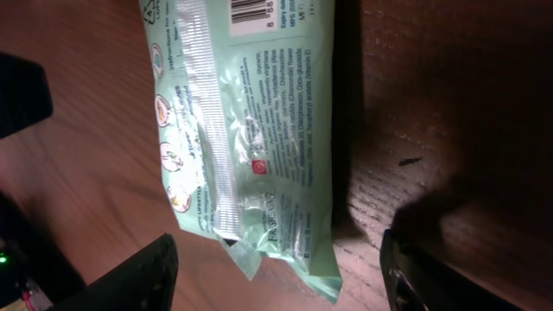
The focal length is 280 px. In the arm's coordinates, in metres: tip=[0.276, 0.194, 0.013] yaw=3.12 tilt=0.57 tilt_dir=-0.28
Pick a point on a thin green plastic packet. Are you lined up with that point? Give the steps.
Thin green plastic packet: pixel (240, 51)
Where the gripper would land: (279, 251)
Offset right in the image ~ -0.012 m
Offset up in the image ~ 0.066 m
Image right, in the arm's axes = (cos(yaw), sin(yaw)) = (cos(3.12), sin(3.12)) = (-1.000, 0.022)
Image up, in the arm's axes = (-sin(yaw), cos(yaw)) = (-0.022, -1.000)
Move = offset right * image right + offset up * image up = -0.012 * (-1.000, 0.022) + 0.066 * (-0.022, -1.000) = (0.011, -0.066) m
New position = tip + move = (0.276, 0.194) + (0.011, -0.066) = (0.287, 0.128) m
Distance to move = sqrt(0.011**2 + (-0.066)**2) = 0.067 m
Lined up (within 0.02 m)? 0.067 >= 0.02, so no
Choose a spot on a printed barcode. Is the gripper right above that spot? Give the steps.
Printed barcode: pixel (252, 18)
Where the gripper would land: (279, 251)
Offset right in the image ~ -0.009 m
Offset up in the image ~ 0.075 m
Image right, in the arm's axes = (cos(yaw), sin(yaw)) = (cos(3.12), sin(3.12)) = (-1.000, 0.022)
Image up, in the arm's axes = (-sin(yaw), cos(yaw)) = (-0.022, -1.000)
Move = offset right * image right + offset up * image up = -0.009 * (-1.000, 0.022) + 0.075 * (-0.022, -1.000) = (0.007, -0.075) m
New position = tip + move = (0.276, 0.194) + (0.007, -0.075) = (0.283, 0.119) m
Distance to move = sqrt(0.007**2 + (-0.075)**2) = 0.075 m
Lined up (within 0.02 m)? 0.075 >= 0.02, so no
